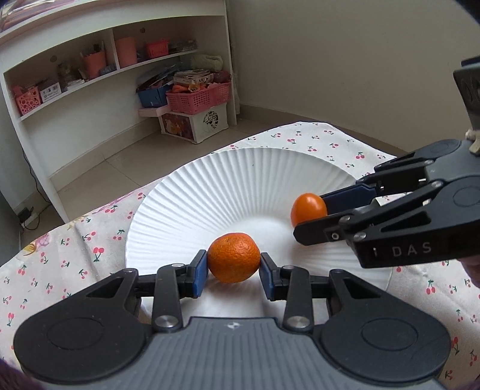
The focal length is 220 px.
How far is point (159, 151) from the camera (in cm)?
106.0
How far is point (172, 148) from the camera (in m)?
1.070
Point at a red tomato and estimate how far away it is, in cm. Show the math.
Pixel: (309, 206)
Edges: (290, 213), (324, 201)
Apparent size = sqrt((324 - 290)^2 + (213 - 201)^2) = 36 px
Physical size ≈ 2.9 cm
Distance from the camera = focal length * physical size / apparent size = 220 * 2.9 / 36 = 17.7 cm
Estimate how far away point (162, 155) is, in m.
1.018
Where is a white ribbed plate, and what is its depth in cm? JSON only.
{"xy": [247, 190], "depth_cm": 22.7}
